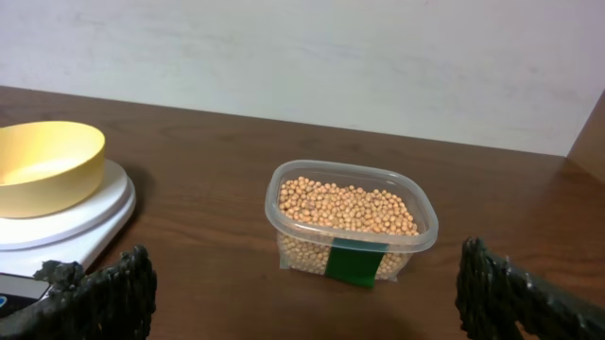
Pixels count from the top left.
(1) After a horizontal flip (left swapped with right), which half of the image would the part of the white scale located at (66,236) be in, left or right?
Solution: Right.
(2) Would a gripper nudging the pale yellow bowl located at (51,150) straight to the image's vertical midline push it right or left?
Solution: Right.
